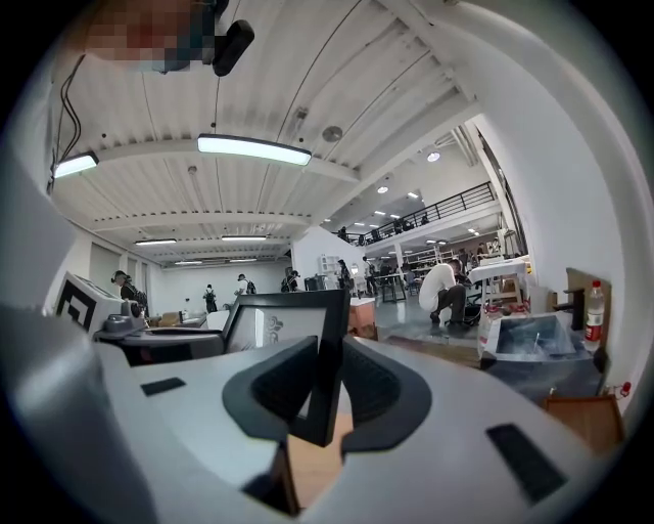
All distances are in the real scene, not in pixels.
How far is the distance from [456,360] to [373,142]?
282.4cm

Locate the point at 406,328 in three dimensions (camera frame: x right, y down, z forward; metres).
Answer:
(1.180, 1.019, 2.143)

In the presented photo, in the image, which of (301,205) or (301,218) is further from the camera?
(301,218)

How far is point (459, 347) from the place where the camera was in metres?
1.32

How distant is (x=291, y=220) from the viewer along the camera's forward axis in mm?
3760

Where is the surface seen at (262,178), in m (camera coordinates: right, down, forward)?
(-1.104, -1.362, 2.222)

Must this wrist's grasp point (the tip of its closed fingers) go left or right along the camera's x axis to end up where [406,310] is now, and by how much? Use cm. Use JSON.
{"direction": "right", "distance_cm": 163.8}

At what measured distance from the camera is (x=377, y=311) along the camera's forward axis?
341.8 centimetres

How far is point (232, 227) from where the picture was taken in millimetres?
3786

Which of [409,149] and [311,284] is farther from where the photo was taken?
[311,284]

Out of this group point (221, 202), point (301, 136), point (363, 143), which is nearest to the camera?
point (301, 136)

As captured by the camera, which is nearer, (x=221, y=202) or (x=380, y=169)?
(x=380, y=169)

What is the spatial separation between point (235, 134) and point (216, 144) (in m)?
0.41

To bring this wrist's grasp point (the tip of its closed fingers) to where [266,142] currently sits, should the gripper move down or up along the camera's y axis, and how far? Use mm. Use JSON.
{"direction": "up", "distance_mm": 1269}

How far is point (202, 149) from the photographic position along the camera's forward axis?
1.07 m

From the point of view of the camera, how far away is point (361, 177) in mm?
2340

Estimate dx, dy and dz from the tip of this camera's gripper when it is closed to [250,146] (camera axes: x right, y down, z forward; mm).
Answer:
(-794, -1223, 1146)

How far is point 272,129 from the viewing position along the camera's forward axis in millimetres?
1398

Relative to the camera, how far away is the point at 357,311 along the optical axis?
231.0cm

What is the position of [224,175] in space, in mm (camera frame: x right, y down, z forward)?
(-1620, -1330, 1917)

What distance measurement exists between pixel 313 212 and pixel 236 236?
219.8 centimetres

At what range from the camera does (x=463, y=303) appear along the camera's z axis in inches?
62.33

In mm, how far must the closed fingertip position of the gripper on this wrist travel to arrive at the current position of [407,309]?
3576

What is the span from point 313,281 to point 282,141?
153.87 inches

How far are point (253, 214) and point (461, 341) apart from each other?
433.4cm

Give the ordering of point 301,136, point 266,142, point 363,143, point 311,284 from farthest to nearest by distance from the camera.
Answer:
point 311,284
point 363,143
point 301,136
point 266,142

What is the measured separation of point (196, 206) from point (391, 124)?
11.900ft
